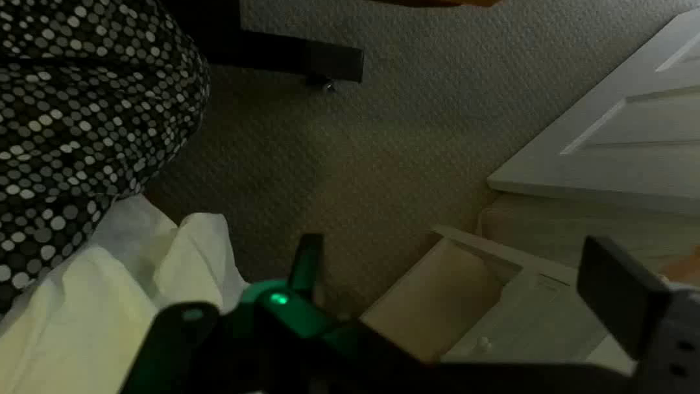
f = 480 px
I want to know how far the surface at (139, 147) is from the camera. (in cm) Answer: Somewhere near 46.7 cm.
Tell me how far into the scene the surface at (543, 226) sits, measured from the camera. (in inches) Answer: It's roughly 43.3 in from the lens.
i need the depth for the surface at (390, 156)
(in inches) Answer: The depth is 49.4 in.
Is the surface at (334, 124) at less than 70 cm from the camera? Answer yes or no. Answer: no
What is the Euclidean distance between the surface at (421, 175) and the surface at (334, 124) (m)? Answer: My estimate is 0.273 m.
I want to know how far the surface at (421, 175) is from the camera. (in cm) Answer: Depth: 128.1 cm.
